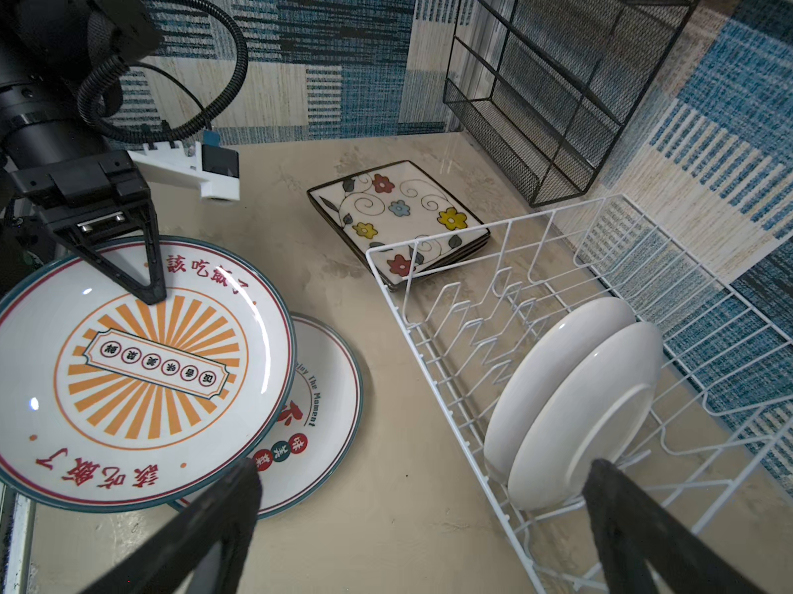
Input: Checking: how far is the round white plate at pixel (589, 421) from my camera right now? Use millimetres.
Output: 252 mm
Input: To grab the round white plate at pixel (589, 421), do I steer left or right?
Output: Right
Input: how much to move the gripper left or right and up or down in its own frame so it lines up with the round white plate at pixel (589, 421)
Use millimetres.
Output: 123 mm to the right; 105 mm down
